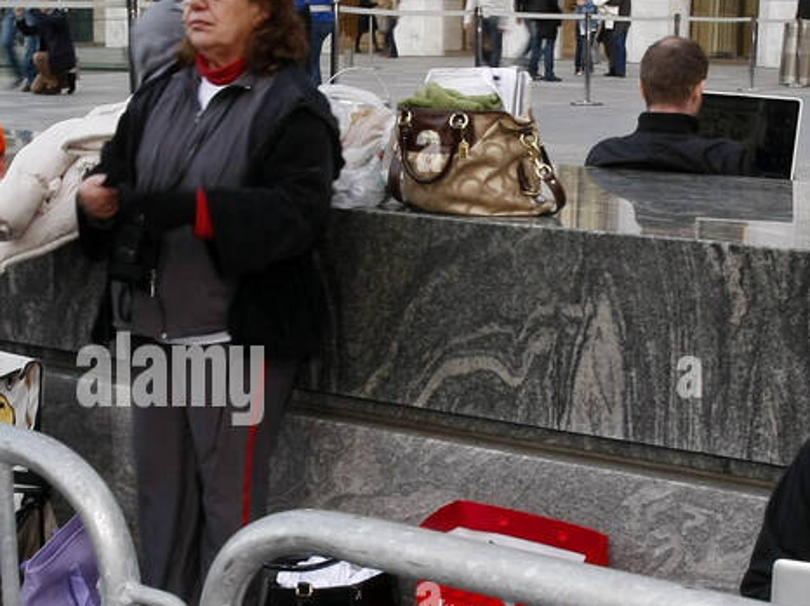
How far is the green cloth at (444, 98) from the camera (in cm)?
494.9
